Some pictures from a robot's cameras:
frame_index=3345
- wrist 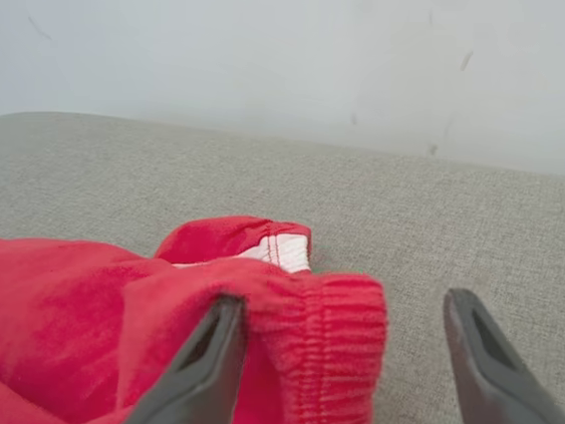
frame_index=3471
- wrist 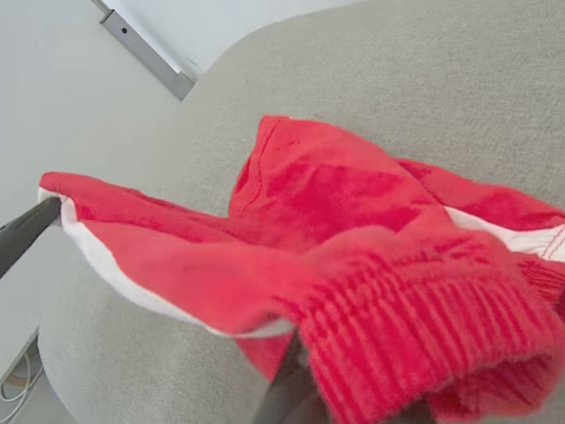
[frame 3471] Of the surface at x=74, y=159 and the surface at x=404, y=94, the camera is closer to the surface at x=404, y=94.
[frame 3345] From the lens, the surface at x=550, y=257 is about 21 cm away.
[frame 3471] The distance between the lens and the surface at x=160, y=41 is 119 cm.
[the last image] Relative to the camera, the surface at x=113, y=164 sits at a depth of 120 cm.
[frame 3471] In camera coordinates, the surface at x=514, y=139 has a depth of 25 cm.
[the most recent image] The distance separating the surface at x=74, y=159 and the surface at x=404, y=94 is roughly 97 cm.
